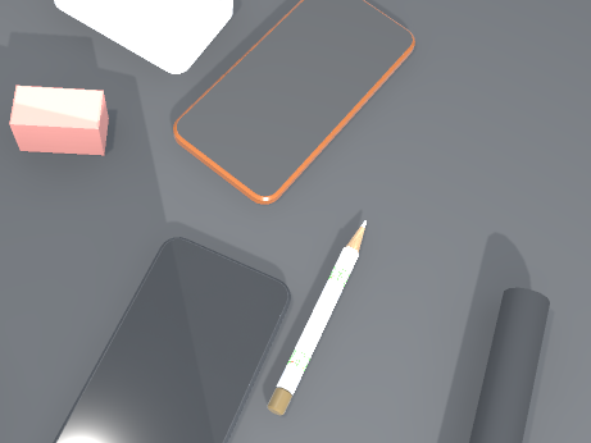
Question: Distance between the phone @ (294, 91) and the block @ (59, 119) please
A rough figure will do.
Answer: 14 centimeters.

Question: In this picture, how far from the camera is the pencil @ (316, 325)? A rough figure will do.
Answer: 42 centimeters.

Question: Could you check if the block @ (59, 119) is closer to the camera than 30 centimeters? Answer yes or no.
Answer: No.

